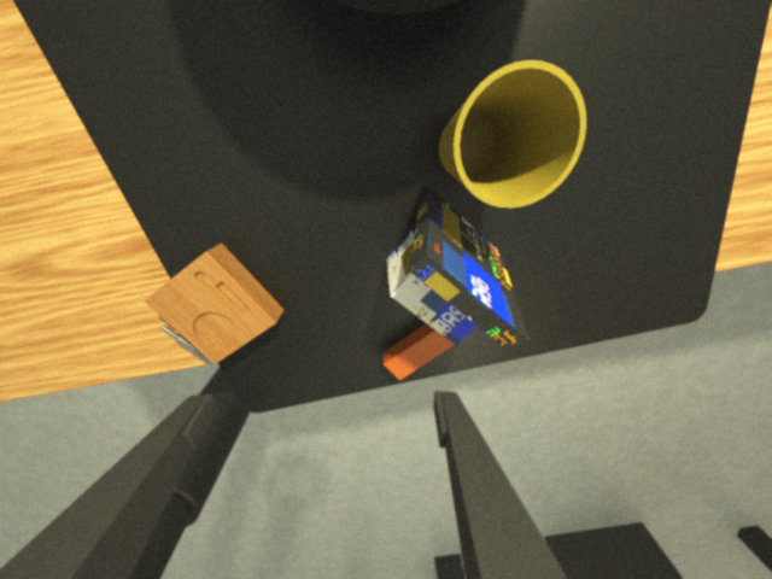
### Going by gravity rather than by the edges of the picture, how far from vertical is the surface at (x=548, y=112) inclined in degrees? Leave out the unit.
6

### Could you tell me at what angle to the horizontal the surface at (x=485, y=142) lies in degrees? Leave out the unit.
0

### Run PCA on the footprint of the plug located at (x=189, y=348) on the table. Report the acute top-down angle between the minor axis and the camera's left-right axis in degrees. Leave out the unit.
39

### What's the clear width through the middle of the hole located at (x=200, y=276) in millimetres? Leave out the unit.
9

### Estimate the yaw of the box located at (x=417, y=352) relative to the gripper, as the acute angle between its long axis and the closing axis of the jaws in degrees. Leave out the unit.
38

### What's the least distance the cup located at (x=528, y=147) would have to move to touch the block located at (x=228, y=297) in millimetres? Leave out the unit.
185

